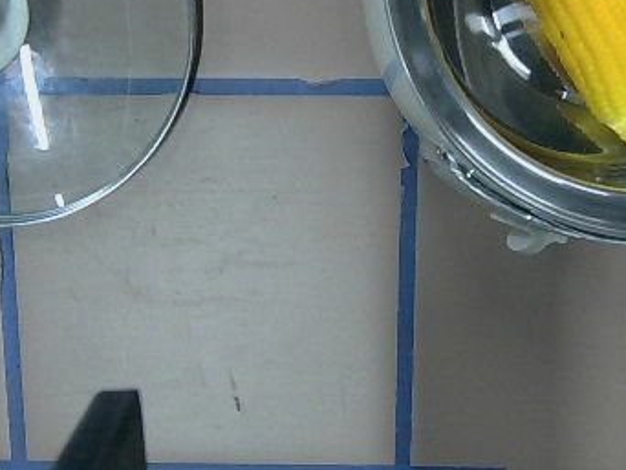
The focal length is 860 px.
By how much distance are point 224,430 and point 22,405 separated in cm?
12.5

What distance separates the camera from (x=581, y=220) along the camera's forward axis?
36.0 cm

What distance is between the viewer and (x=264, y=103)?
0.492m

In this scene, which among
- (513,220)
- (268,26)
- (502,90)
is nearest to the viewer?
(513,220)

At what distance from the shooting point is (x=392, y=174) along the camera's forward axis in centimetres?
49.7

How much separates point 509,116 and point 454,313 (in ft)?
0.428

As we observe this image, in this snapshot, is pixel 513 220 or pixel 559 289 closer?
pixel 513 220

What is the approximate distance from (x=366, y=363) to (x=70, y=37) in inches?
10.16

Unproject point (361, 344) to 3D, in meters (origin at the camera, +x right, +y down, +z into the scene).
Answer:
(0.029, 0.066, 0.518)

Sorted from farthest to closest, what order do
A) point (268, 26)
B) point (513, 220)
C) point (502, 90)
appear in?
point (268, 26) → point (502, 90) → point (513, 220)

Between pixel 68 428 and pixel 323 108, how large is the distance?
9.94 inches

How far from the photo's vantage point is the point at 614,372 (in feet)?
1.689

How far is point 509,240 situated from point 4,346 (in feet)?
1.024

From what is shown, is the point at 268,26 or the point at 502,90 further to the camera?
the point at 268,26

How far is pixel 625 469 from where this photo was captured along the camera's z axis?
0.527 meters

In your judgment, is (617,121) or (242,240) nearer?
(617,121)

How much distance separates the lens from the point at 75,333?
1.725 feet

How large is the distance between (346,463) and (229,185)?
186 mm

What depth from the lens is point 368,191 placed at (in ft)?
1.640

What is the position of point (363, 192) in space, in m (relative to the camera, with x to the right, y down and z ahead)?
(0.029, -0.025, 0.500)

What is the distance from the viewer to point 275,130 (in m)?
0.495

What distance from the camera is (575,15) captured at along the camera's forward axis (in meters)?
0.390

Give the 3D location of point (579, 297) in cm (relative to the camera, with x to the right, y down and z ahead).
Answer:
(15.8, 3.7, 50.6)
